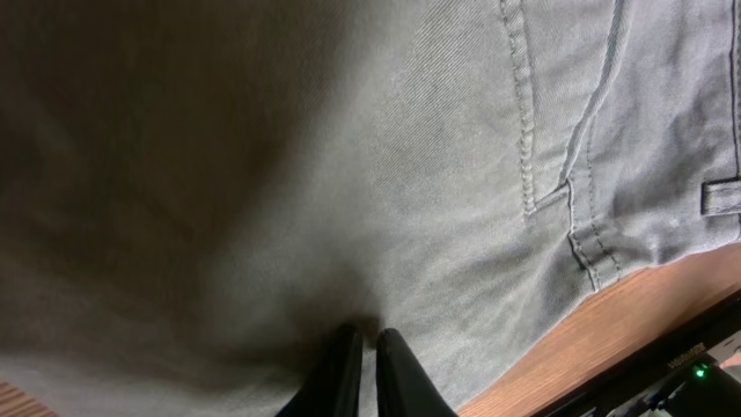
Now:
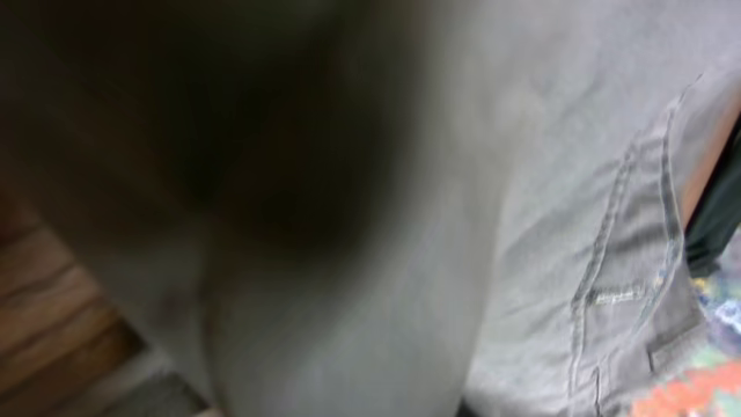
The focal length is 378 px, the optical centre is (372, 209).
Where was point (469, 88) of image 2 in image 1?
out of view
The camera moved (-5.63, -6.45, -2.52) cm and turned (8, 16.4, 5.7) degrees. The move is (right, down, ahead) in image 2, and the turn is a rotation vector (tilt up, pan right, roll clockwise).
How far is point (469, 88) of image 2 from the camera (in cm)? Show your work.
Match in image 1: out of view, so can't triangulate
Depth by eye ≈ 10.3 cm
